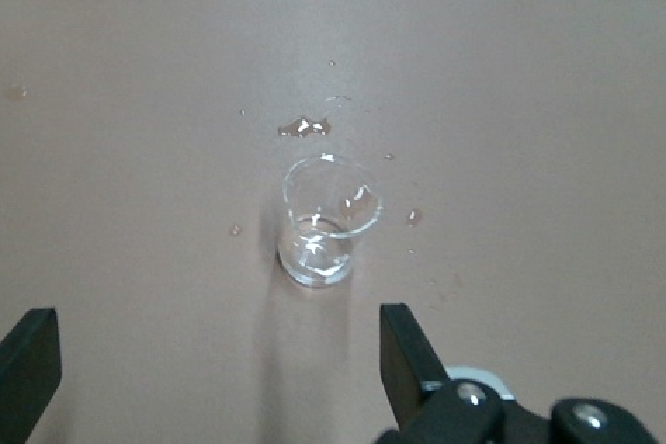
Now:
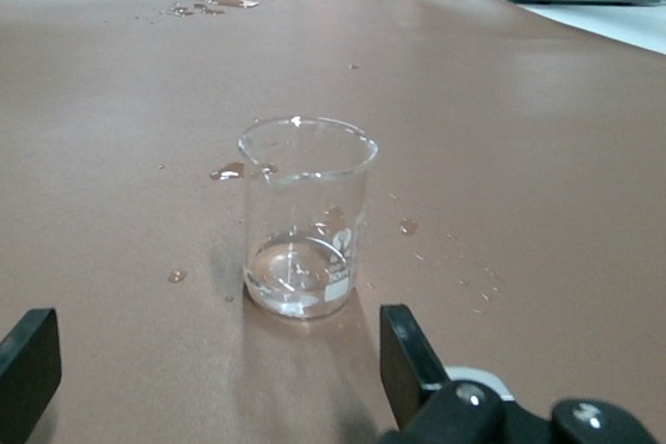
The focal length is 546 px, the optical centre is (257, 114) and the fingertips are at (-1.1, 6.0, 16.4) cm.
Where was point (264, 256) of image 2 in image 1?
[294, 234]
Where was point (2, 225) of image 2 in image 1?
[121, 157]
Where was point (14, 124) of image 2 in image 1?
[133, 34]
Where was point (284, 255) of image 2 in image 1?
[307, 239]
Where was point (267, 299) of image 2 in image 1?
[290, 269]
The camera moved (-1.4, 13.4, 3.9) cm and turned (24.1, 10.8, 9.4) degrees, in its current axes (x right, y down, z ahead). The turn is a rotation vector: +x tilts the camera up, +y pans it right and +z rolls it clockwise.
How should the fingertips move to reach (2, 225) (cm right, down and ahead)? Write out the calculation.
In image 1: (121, 157)
Lens distortion: small
Corrected for the turn = (121, 157) rotated by (-24.1, -10.8, -9.4) degrees = (6, 464)
Disparity in y = 464 - 225 = 239 px
Pixels from centre = 464 - 114 = 350 px
Depth = (focal length × move down - pixels from centre × move ahead) / disparity = (546 × 13.4 - 350 × 3.9) / 239 = (7316.4 - 1365) / 239 = 5951.4 / 239 = 24.9 cm
Right of the camera ≈ -11.8 cm
Down from the camera ≈ 5.1 cm
From the fingertips = (right, down, depth) - fingertips = (-11.8, 5.1, 24.9) - (-1.1, 6.0, 16.4) = (-10.7, -0.9, 8.5) cm
If I closed now, would that point be between the fingertips? no
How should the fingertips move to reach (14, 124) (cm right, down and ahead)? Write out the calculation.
In image 1: (133, 34)
Lens distortion: small
Corrected for the turn = (133, 34) rotated by (-24.1, -10.8, -9.4) degrees = (18, 304)
Disparity in y = 304 - 124 = 180 px
Pixels from centre = 304 - 114 = 190 px
Depth = (focal length × move down - pixels from centre × move ahead) / disparity = (546 × 13.4 - 190 × 3.9) / 180 = (7316.4 - 741) / 180 = 6575.4 / 180 = 36.5 cm
Right of the camera = (x - centre x) × depth / focal length = (14 - 257) × 36.5 / 546 = -16.2 cm
Down from the camera = (y - centre y) × depth / focal length = (124 - 114) × 36.5 / 546 = 0.7 cm
From the fingertips = (right, down, depth) - fingertips = (-16.2, 0.7, 36.5) - (-1.1, 6.0, 16.4) = (-15.1, -5.3, 20.1) cm
If I closed now, would that point be between the fingertips? no
